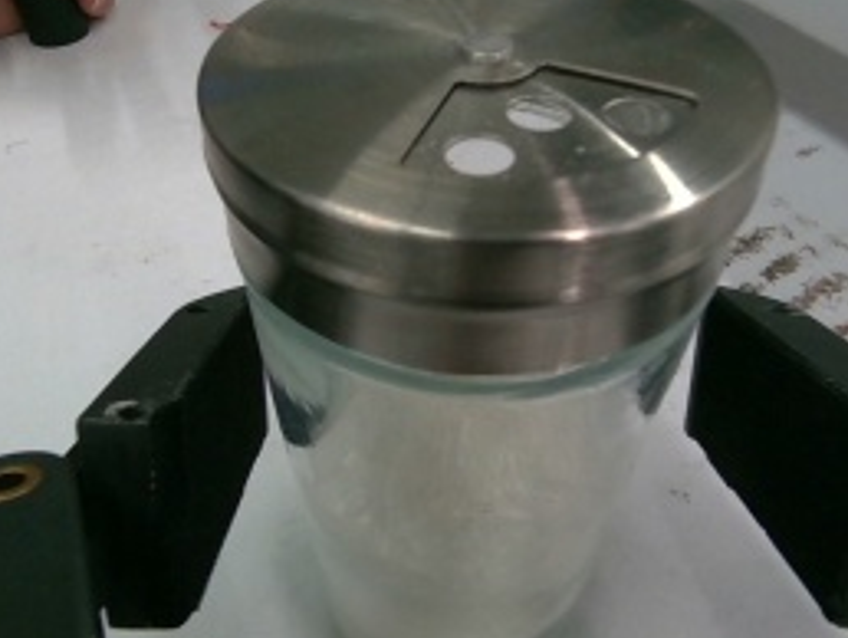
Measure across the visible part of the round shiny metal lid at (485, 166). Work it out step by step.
True size ≈ 4.0 cm
Opposite edges: (212, 166), (760, 166)
Size in pixels = 760 - 212 = 548 px
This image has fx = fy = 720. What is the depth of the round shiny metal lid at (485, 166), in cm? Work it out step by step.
Depth = focal length * true size / size in pixels = 720 * 4.0 / 548 = 5.3 cm
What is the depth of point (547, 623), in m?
0.105
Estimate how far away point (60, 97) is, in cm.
26.0
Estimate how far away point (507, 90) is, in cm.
5.7
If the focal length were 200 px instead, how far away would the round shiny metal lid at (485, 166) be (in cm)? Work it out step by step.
Depth = focal length * true size / size in pixels = 200 * 4.0 / 548 = 1.5 cm
